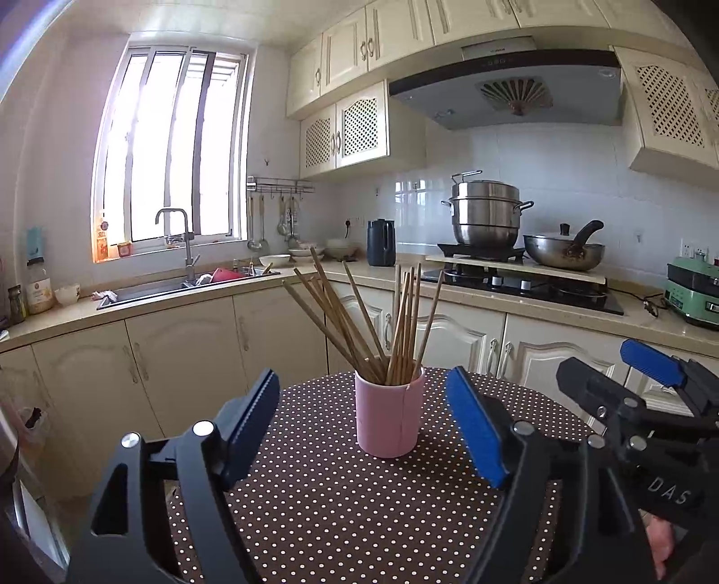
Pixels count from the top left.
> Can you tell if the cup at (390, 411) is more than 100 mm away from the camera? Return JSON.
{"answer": true}
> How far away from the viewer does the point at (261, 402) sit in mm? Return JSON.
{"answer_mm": 97}
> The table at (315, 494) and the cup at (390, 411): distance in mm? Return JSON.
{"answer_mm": 131}
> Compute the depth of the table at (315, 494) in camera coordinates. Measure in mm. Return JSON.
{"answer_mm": 248}
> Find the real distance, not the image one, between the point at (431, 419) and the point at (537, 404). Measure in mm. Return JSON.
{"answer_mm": 195}
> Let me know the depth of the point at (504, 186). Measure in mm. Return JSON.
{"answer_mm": 846}
